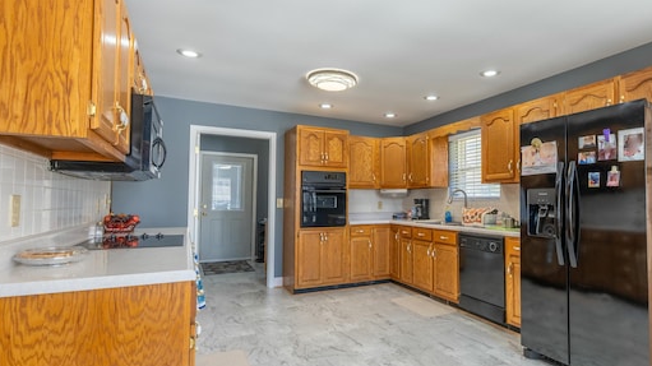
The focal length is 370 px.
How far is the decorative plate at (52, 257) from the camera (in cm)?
139.9
